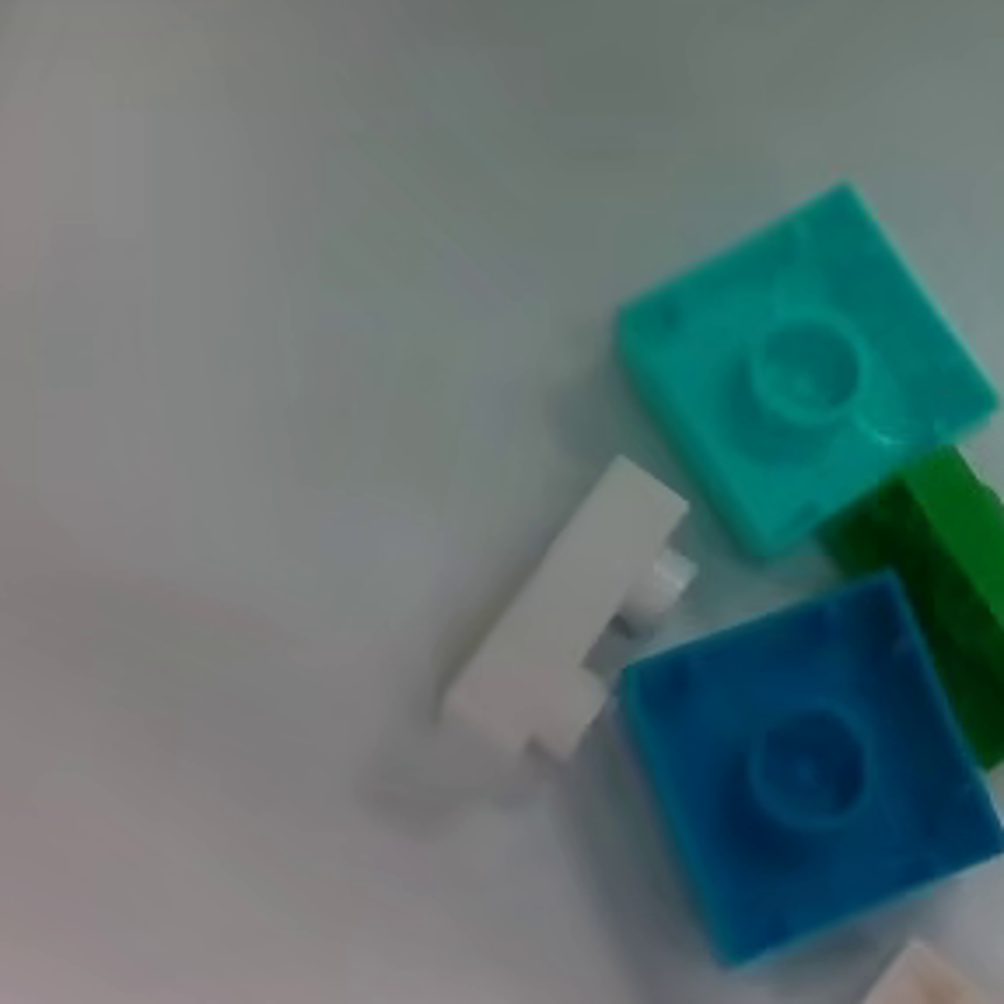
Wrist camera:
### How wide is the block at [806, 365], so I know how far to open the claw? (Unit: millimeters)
Close to 34mm.

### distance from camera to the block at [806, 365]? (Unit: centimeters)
Roughly 23.7cm from the viewpoint.

